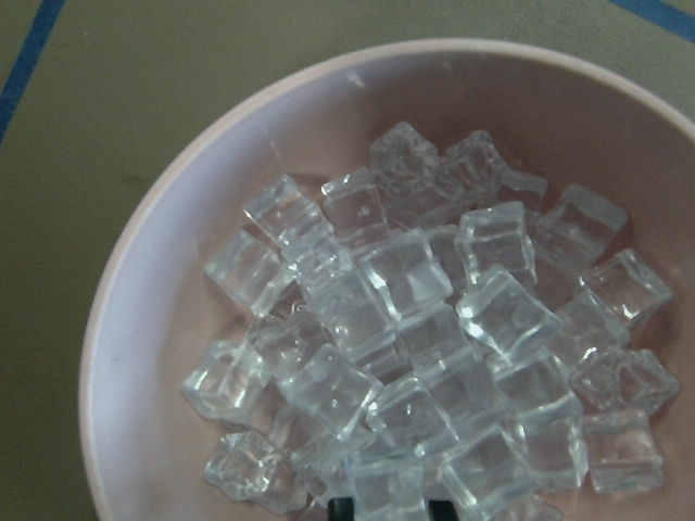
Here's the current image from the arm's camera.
Prompt: Who is nearer to the camera, the spot at pixel <616, 104> or the spot at pixel <136, 441>?
A: the spot at pixel <616, 104> B: the spot at pixel <136, 441>
Response: A

Prompt: How far away does the spot at pixel <187, 354> sit from the point where this was shot?
A: 857 mm B: 187 mm C: 1836 mm D: 400 mm
Response: B

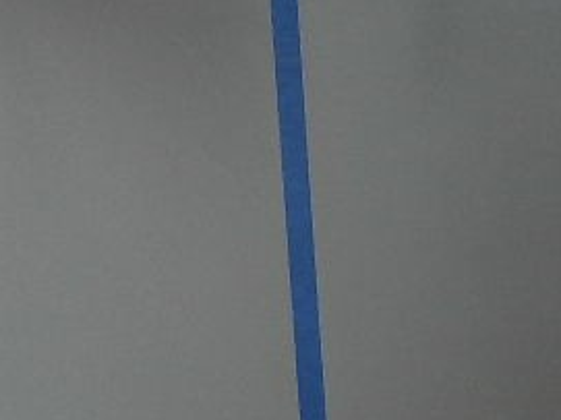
Prompt: How far away does the spot at pixel <328, 210> sit from the point where this was shot?
A: 197 mm B: 363 mm
Response: B

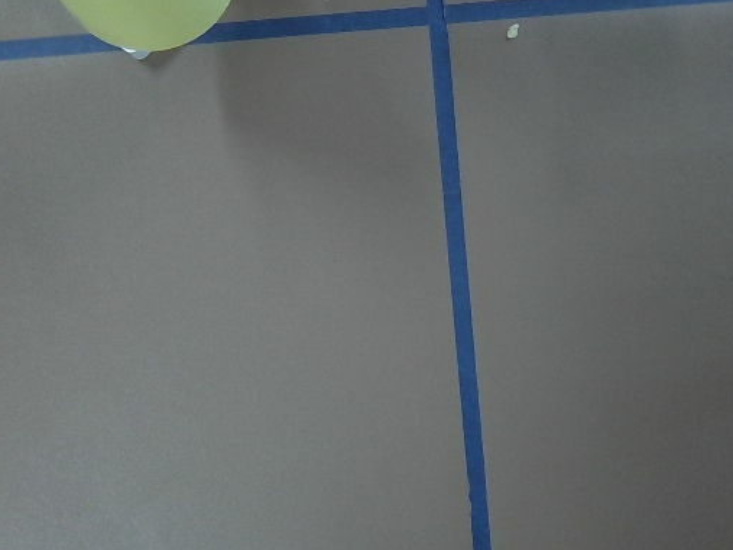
Prompt: How far away does the spot at pixel <444, 159> sit from the point where this was shot?
A: 178 mm B: 717 mm C: 89 mm D: 358 mm
Response: D

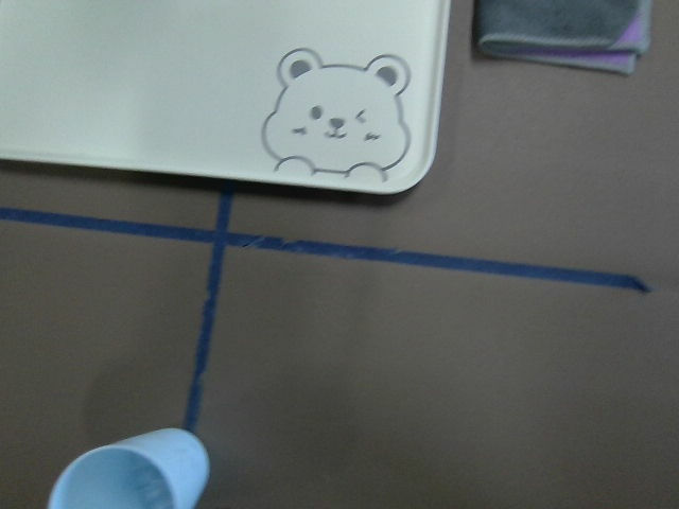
Prompt: How far away does the spot at pixel <6, 45> sit from the point where this was shot?
A: 739 mm B: 401 mm C: 1365 mm D: 2519 mm
Response: B

